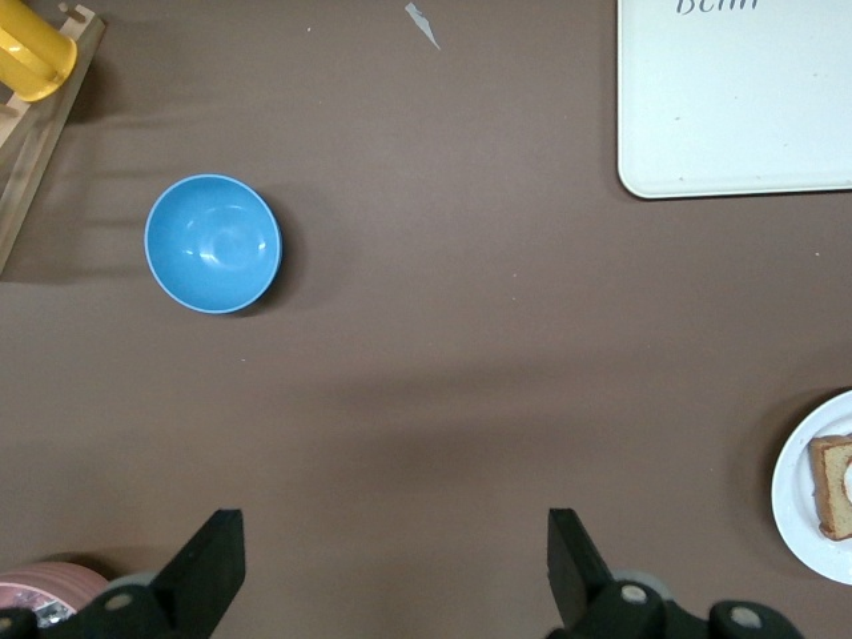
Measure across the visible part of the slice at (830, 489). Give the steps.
True size ≈ 11.2 cm
Edge pixels: (830, 435), (830, 538)
Apparent size = 538 - 435 = 103 px
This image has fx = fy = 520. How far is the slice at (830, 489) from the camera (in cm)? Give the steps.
Distance from the camera = focal length · true size / apparent size = 520 · 11.2 / 103 = 56.5 cm
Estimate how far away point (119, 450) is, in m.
0.582
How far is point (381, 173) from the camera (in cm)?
53.5
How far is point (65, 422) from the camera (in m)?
0.580
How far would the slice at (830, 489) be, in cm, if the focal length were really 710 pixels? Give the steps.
Distance from the camera = focal length · true size / apparent size = 710 · 11.2 / 103 = 77.2 cm
